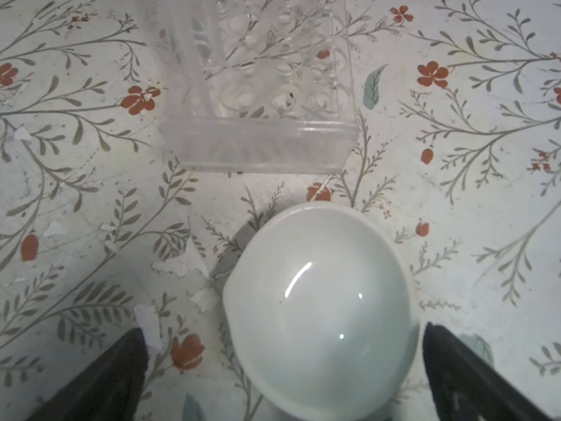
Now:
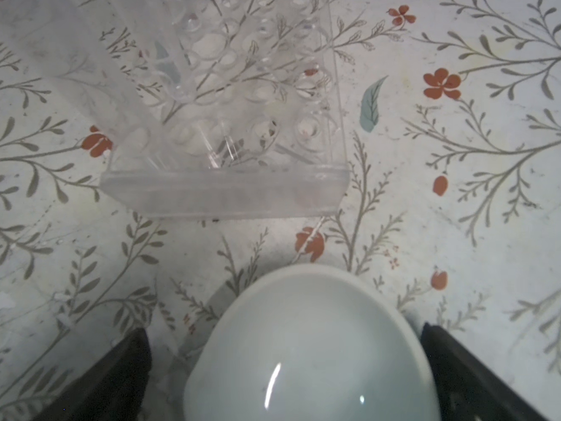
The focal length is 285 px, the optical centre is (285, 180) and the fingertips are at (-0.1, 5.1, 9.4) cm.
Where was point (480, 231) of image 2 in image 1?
[457, 193]
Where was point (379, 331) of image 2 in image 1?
[376, 258]
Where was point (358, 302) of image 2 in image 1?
[361, 233]
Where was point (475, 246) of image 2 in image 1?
[452, 204]
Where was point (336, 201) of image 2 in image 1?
[342, 160]
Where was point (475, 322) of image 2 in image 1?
[449, 262]
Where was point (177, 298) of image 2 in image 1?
[207, 233]
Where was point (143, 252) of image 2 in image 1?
[178, 195]
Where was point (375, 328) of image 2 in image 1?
[373, 256]
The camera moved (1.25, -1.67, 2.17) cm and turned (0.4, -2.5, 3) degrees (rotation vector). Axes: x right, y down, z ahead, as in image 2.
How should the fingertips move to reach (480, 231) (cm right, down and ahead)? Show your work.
Same point in image 1: (457, 193)
Lens distortion: small
Corrected for the turn = (457, 193) rotated by (-0.4, 2.5, -3) degrees = (475, 186)
Shift in y = 186 − 231 = -45 px
Pixels from centre = 186 − 180 = 6 px
Depth = (focal length × move down − pixels from centre × move ahead) ÷ shift = (285 × (-1.67) − 6 × 2.17) ÷ (-45) = (-475.95 − 13.02) ÷ (-45) = -488.97 ÷ (-45) = 10.9 cm
Right of the camera ≈ 7.5 cm
Down from the camera ≈ 1.8 cm
Offset = (right, down, depth) − fingertips = (7.5, 1.8, 10.9) − (-0.1, 5.1, 9.4) = (7.6, -3.3, 1.5) cm
Between the fingers? no
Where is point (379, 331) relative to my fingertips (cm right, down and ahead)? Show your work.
Same point in image 1: (376, 258)
Lens distortion: small
Corrected for the turn = (376, 258) rotated by (-0.4, 2.5, -3) degrees = (394, 256)
Shift in y = 256 − 331 = -75 px
Pixels from centre = 256 − 180 = 76 px
Depth = (focal length × move down − pixels from centre × move ahead) ÷ shift = (285 × (-1.67) − 76 × 2.17) ÷ (-75) = (-475.95 − 164.92) ÷ (-75) = -640.87 ÷ (-75) = 8.5 cm
Right of the camera ≈ 2.8 cm
Down from the camera ≈ 4.2 cm
Offset = (right, down, depth) − fingertips = (2.8, 4.2, 8.5) − (-0.1, 5.1, 9.4) = (2.9, -0.9, -0.9) cm
Between the fingers? maybe
